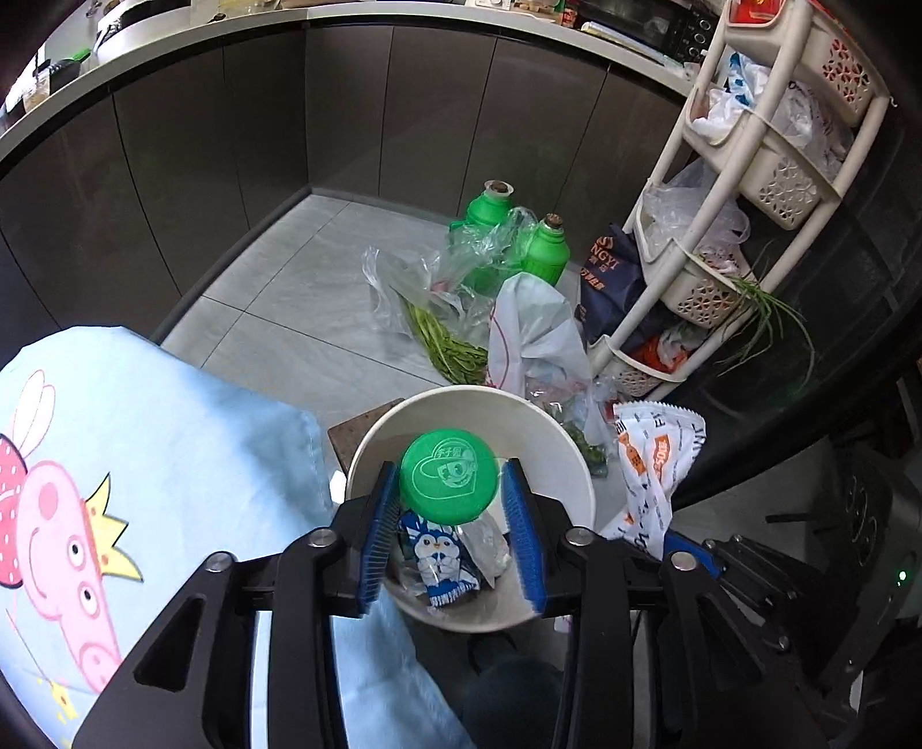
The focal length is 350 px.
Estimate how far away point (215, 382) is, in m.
0.17
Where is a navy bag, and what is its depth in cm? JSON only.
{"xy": [605, 277], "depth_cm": 73.2}
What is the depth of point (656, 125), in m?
0.63
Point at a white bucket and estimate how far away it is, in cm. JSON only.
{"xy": [554, 427], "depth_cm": 29.0}
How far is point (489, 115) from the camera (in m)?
0.79
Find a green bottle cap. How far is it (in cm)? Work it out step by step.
Location: (450, 479)
Endpoints: (442, 525), (454, 428)
Size in pixels = sqrt((454 - 442)**2 + (525 - 428)**2) = 98 px
True size ~ 3.6 cm
Distance = focal length * true size / size in pixels = 350 * 3.6 / 98 = 12.9 cm
